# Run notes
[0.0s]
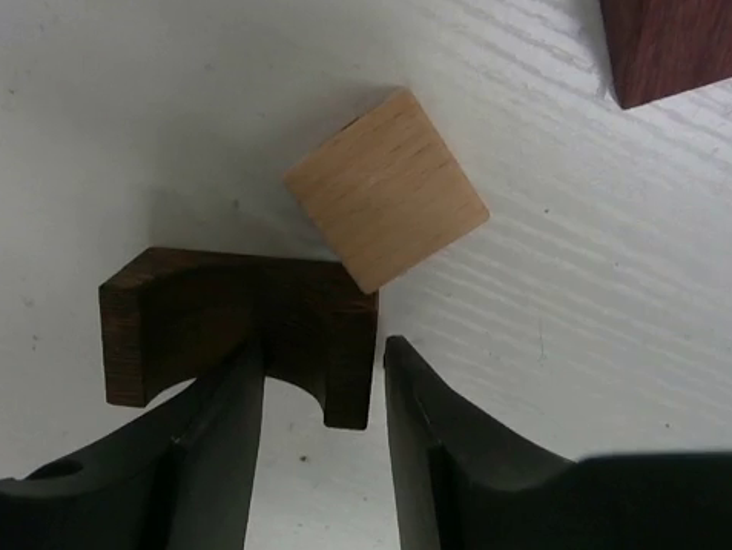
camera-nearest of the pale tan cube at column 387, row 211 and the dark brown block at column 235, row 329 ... pale tan cube
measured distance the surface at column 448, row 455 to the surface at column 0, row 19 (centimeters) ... 13.6
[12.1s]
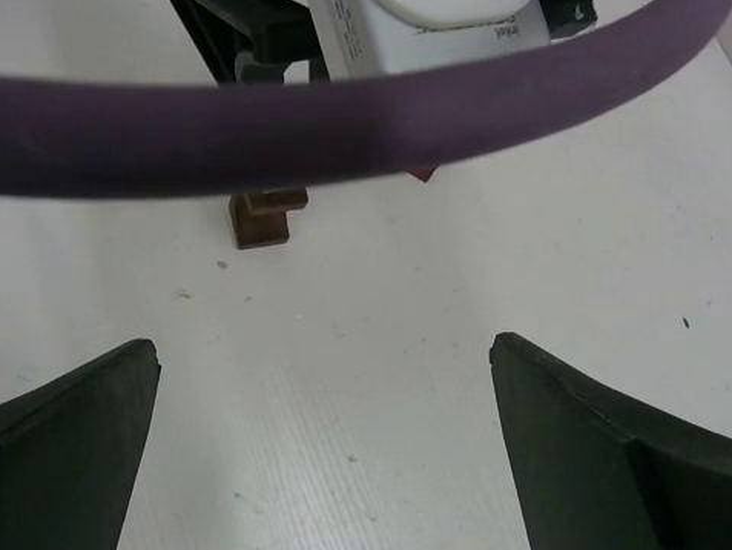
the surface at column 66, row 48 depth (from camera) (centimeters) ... 35.2
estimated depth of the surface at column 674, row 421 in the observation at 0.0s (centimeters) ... 16.4
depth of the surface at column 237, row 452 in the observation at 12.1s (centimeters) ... 31.1
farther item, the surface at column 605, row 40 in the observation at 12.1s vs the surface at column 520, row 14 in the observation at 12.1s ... surface at column 520, row 14 in the observation at 12.1s
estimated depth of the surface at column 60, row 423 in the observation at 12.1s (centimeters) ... 9.9
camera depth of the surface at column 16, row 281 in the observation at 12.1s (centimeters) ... 30.3
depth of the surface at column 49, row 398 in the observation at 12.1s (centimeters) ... 10.2
